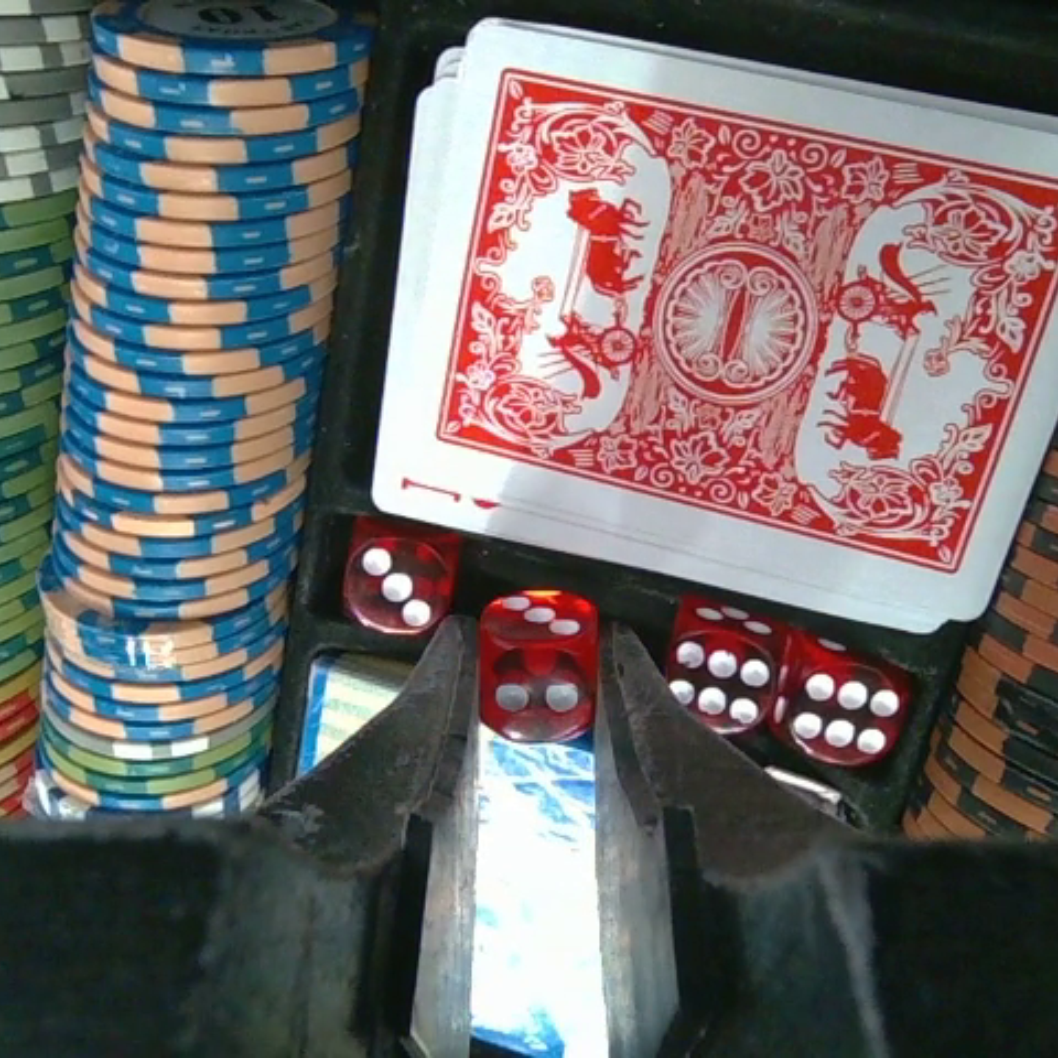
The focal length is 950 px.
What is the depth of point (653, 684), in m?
0.11
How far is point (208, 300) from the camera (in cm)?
13.2
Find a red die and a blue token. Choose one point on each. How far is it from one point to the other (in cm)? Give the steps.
Red die: pixel (536, 651), depth ≈ 14.1 cm
Blue token: pixel (263, 175), depth ≈ 12.8 cm
Offset across the image ≈ 7.6 cm
Depth offset = 14.1 - 12.8 = 1.3 cm
Straight-line distance = √(offset across the image² + depth offset²) = √(7.6² + 1.3²) = 7.7 cm
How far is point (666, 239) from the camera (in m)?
0.13
